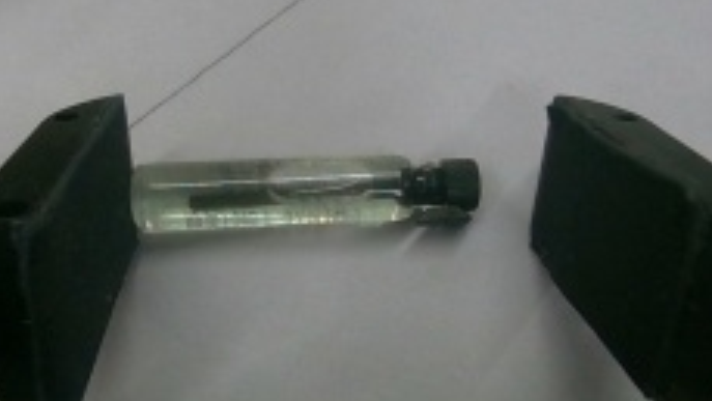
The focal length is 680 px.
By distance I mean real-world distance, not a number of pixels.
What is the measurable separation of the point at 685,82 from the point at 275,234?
0.249 feet

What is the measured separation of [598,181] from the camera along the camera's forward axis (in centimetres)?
8.6

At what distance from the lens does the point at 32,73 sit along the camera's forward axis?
4.37 inches

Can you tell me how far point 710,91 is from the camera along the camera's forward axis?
0.400 feet

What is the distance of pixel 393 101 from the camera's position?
116mm

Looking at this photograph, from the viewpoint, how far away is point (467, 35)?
12.1cm

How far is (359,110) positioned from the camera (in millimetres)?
114

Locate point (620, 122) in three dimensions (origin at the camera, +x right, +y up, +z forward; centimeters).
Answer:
(3.4, 1.0, 9.0)

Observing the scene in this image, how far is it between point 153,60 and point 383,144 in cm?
4.2

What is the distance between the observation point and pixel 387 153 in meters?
0.112

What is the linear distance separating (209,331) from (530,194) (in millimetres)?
55

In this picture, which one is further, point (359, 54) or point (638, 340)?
point (359, 54)

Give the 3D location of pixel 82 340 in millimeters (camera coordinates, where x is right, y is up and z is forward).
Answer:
(-33, -17, 78)

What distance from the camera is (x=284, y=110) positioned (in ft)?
0.371

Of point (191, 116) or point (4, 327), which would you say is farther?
point (191, 116)

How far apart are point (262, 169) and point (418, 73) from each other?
0.033 metres

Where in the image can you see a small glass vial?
[293, 194]
